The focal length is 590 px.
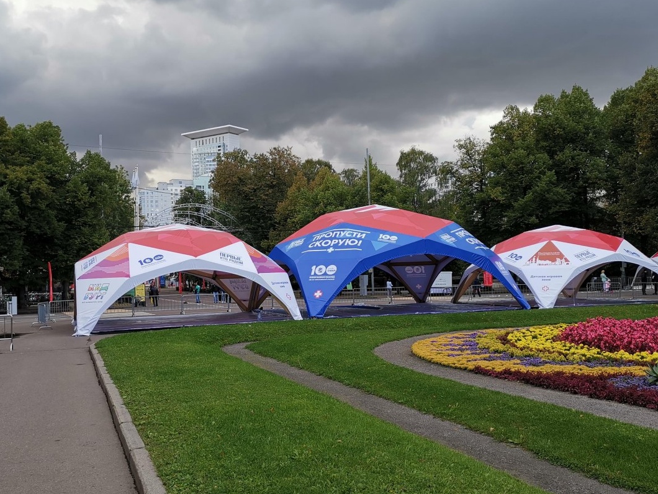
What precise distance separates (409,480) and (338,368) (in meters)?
6.42

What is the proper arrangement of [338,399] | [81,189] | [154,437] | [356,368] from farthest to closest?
[81,189] > [356,368] > [338,399] > [154,437]

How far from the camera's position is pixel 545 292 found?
1026 inches

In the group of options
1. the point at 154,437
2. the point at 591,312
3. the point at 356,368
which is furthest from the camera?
the point at 591,312

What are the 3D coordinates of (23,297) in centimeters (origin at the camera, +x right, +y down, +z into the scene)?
(-2048, 342, 3942)

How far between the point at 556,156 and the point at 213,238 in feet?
104

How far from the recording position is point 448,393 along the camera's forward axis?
28.6 feet

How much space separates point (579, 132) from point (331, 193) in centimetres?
1973

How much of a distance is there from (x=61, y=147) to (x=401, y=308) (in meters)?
27.1

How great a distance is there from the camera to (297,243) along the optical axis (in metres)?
25.5

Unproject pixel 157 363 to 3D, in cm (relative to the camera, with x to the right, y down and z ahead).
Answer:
(-352, 239, 1207)

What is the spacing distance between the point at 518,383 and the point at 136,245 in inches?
625

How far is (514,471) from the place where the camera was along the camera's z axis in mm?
5680

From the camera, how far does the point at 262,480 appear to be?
5066 mm

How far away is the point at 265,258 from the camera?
75.3 feet

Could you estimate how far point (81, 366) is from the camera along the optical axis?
13.5m

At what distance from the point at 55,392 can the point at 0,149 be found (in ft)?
107

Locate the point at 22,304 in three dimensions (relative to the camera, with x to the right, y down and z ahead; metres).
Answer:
(-20.25, 3.82, 38.82)

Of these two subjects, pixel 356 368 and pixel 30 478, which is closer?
pixel 30 478

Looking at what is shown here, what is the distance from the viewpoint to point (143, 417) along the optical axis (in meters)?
7.54

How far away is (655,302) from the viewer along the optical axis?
2754 cm

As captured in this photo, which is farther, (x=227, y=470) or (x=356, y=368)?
(x=356, y=368)

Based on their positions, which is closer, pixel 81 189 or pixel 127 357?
pixel 127 357
